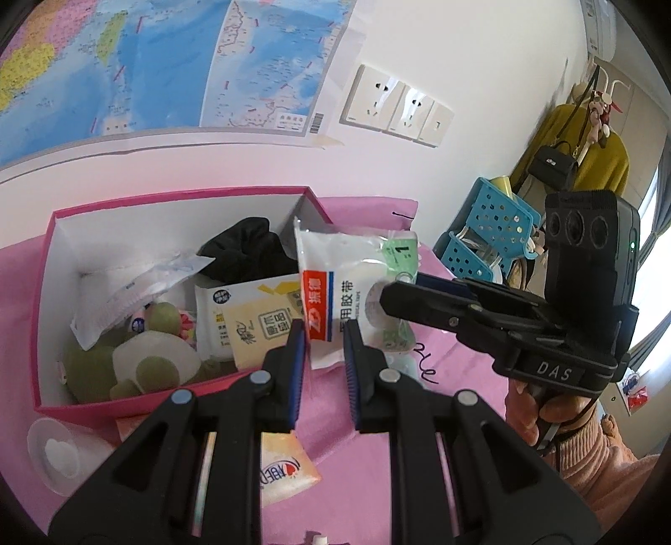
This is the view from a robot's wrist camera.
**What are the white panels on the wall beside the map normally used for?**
They are normally used as electrical switches or outlets.

**Camera distance of the white medical-tape packet at [331, 289] (cm)? Just the number.**
12.2

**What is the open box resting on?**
It is resting on a surface covered with pink cloth.

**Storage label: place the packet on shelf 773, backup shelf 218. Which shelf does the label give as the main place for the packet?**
The packet should go on shelf 773.

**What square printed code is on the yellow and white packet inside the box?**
A QR code

**The spot at [248, 319] or the spot at [285, 465], farther from camera?**
spot at [248, 319]

**the depth at the blue perforated basket at [491, 227] (cm)? Just the number.**
67.4

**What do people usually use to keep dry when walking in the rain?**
An umbrella or raincoat

**Give me the range from the camera to the black cloth at [248, 252]. Answer in cm. Just the number.**
26.4

